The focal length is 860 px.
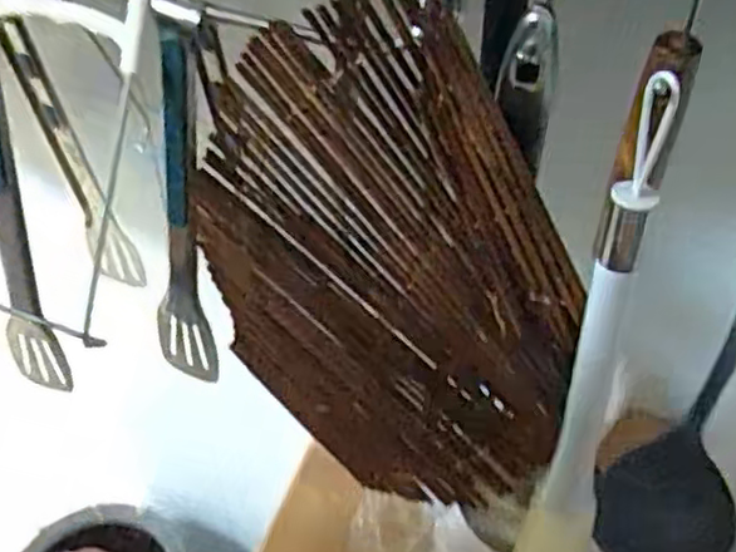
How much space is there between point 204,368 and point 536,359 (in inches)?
7.75

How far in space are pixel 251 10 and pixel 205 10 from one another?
23mm

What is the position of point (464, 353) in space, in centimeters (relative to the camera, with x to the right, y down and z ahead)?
(5.2, 4.1, 45.9)

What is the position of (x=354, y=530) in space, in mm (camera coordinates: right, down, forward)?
(-9, 188, 645)

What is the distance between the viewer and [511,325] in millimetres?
420

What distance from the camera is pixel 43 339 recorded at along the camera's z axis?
53.8 centimetres

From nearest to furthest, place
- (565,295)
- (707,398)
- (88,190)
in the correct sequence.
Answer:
(565,295)
(707,398)
(88,190)

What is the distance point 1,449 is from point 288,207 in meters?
0.814

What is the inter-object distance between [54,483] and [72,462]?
3.7 cm

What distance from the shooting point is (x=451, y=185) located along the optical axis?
1.254ft

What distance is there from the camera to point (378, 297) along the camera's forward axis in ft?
1.461

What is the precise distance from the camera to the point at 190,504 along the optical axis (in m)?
1.123

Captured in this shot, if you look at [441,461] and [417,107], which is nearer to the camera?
[417,107]

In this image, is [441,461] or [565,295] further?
[441,461]

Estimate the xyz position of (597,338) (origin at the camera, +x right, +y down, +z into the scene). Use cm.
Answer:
(10.8, 2.9, 40.1)

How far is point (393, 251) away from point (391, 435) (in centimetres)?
14.3

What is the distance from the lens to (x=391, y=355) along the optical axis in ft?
1.558

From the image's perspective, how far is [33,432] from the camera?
1.090 meters

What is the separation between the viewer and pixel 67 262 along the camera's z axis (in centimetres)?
83.0

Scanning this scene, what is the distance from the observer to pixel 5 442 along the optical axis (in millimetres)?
1081

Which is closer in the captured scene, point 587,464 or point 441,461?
point 587,464

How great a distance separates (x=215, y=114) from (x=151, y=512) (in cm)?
83.8

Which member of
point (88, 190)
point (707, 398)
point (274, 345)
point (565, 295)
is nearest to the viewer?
point (565, 295)
